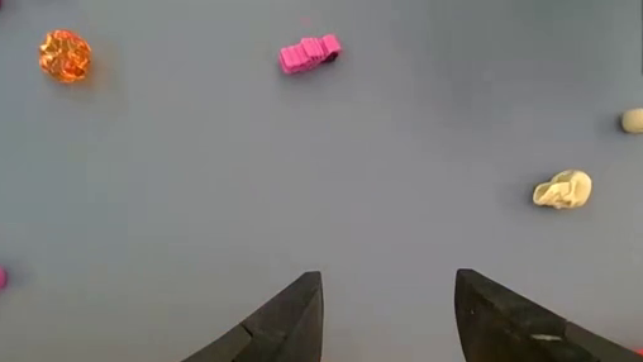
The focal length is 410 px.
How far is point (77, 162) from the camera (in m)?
0.199
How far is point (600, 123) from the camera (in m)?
0.264
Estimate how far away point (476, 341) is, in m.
0.092
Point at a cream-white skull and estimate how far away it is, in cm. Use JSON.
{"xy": [562, 194], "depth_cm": 23.5}
